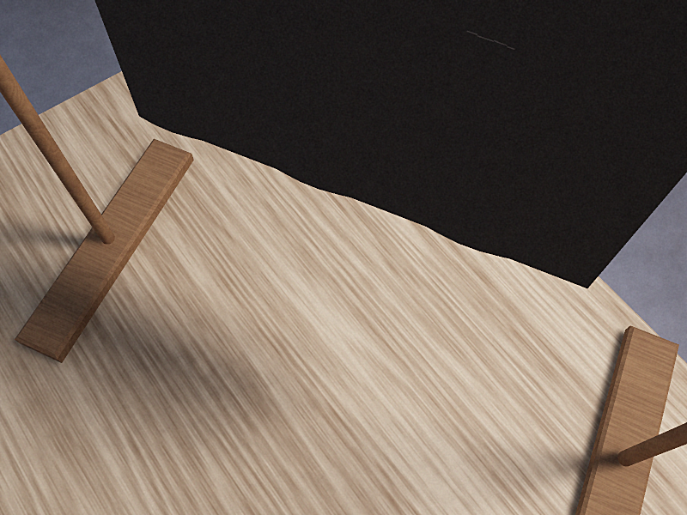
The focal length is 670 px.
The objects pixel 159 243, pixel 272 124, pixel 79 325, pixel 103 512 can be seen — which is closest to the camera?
pixel 272 124

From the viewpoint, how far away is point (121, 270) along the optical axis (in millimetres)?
425

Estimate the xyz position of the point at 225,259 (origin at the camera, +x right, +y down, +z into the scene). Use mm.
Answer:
(-77, 1, 433)

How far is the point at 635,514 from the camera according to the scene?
1.173ft

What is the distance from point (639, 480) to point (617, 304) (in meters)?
0.110

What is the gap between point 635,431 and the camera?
37.7 centimetres

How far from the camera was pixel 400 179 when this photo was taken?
21.0 cm

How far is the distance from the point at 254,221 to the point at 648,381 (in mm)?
263

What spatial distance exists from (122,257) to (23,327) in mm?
70

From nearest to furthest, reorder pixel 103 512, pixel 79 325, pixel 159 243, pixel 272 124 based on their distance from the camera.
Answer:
pixel 272 124, pixel 103 512, pixel 79 325, pixel 159 243

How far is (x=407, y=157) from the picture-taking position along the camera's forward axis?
0.199 m

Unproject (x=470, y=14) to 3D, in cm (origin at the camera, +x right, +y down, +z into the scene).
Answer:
(2.8, -5.3, 14.6)

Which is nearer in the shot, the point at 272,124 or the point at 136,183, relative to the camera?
the point at 272,124

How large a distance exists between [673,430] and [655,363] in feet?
0.299

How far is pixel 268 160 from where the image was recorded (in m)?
0.233

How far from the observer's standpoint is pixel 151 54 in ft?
0.679

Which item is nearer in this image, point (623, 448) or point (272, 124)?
point (272, 124)

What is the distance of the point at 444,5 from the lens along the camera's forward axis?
14.7cm

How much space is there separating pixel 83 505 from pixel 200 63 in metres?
0.274

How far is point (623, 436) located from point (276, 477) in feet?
0.644

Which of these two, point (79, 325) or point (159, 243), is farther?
point (159, 243)

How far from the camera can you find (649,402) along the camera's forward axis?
384 millimetres

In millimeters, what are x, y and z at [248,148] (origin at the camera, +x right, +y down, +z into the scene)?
(-33, -38, 232)
